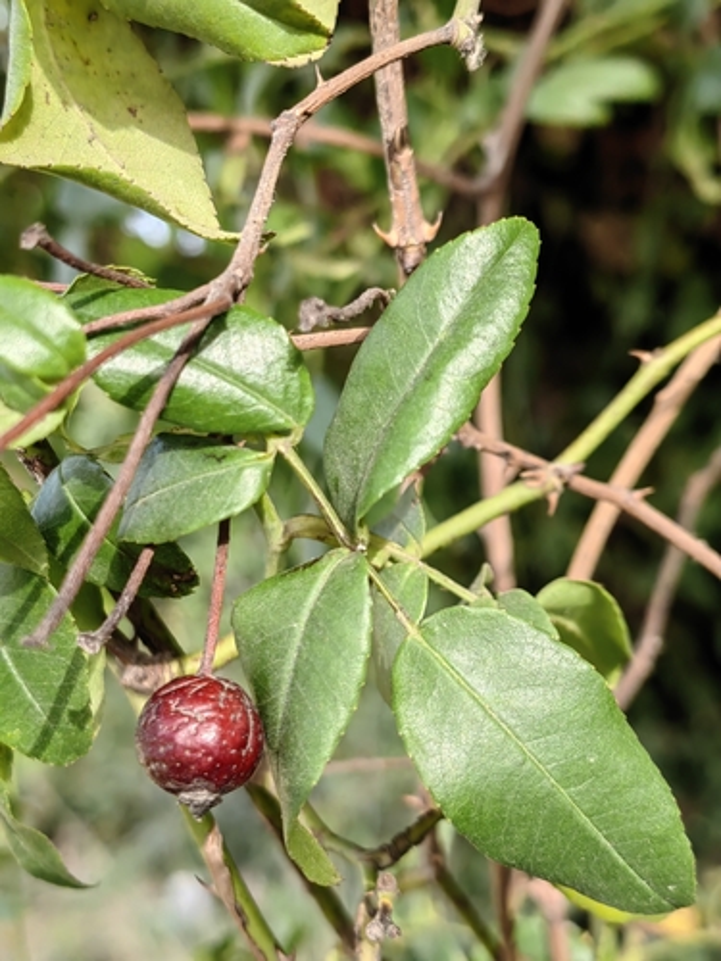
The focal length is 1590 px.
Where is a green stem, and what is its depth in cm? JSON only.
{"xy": [422, 566], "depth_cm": 16.1}
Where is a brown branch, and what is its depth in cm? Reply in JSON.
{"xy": [120, 487], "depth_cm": 13.4}
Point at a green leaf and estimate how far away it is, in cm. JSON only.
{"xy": [429, 362], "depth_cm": 14.9}
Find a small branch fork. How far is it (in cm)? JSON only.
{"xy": [214, 298], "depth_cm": 14.3}
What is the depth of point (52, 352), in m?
0.14
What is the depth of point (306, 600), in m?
0.15
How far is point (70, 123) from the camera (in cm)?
16.3
